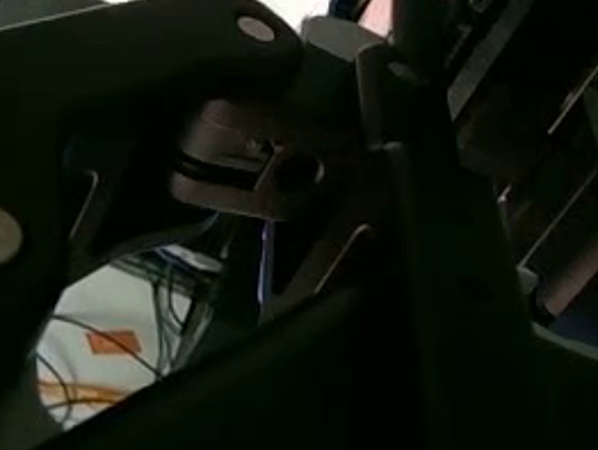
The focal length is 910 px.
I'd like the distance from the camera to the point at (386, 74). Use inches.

I'd say 4.4in.

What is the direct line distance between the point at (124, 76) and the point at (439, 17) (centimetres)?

I get 5.4cm.

